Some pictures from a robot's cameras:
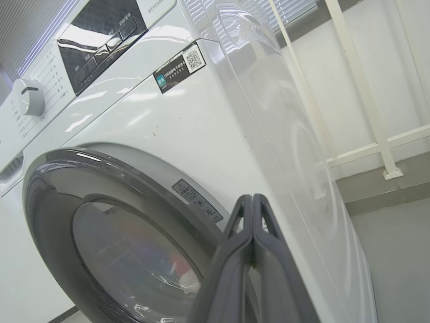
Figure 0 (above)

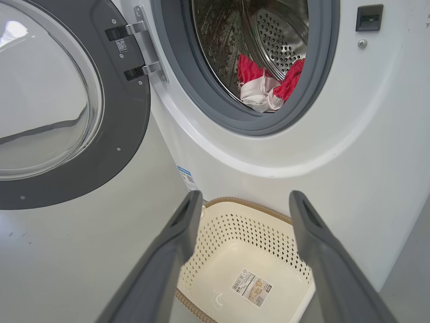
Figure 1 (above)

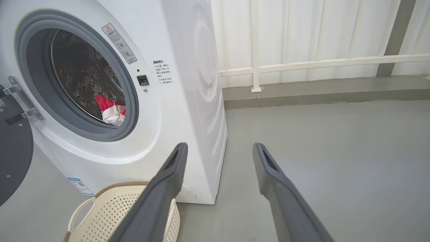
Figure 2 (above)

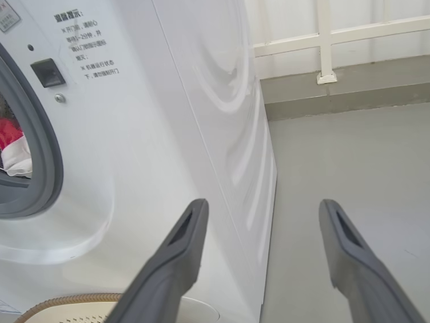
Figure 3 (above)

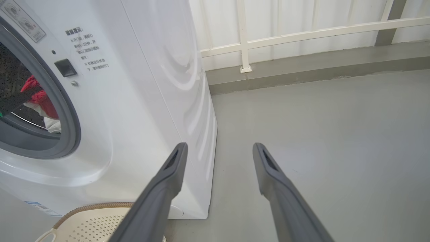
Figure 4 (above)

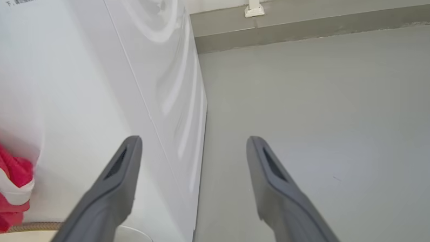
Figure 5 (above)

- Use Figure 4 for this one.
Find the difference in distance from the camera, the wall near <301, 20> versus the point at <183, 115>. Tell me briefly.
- 22.8 in.
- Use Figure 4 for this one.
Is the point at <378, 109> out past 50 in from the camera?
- No
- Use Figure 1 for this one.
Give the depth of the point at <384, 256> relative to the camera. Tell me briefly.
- Around 12.1 in.
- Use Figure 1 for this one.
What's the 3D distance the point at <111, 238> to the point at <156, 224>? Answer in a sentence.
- That's roughly 6.1 in.
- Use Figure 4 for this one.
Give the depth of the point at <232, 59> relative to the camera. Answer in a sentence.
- I'd estimate 46.2 in.
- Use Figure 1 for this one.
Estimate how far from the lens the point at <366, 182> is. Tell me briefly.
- About 10.5 in.
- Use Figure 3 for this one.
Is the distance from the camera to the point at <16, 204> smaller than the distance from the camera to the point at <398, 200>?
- Yes
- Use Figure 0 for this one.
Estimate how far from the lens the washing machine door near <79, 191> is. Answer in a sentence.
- The depth is 14.5 in.
